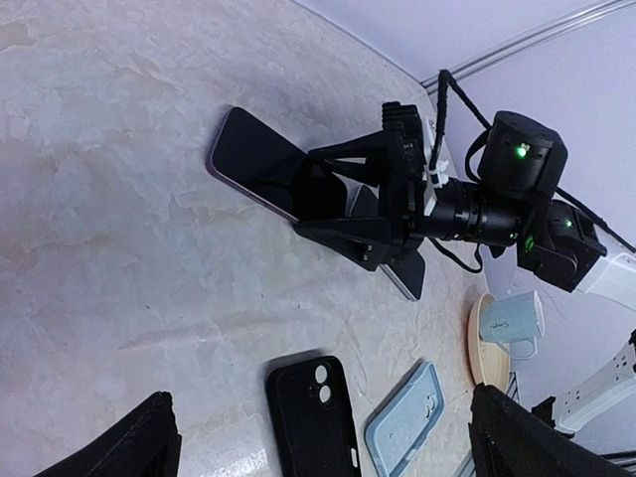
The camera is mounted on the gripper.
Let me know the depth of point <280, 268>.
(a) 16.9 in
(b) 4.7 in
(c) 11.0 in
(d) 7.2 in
(c)
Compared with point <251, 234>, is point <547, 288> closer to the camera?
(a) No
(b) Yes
(a)
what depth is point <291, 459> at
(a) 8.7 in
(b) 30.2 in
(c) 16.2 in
(a)
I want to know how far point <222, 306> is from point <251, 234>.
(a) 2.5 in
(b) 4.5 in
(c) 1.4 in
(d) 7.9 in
(a)
